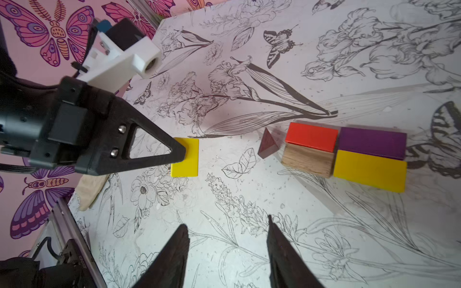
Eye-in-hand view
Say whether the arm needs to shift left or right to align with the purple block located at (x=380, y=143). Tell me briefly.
Hmm, right.
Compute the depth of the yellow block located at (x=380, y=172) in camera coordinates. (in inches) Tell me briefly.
It's about 6.9 inches away.
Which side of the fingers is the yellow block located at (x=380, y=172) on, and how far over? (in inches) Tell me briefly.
Around 6.5 inches to the right.
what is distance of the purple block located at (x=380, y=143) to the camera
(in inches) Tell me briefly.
I'd estimate 7.3 inches.
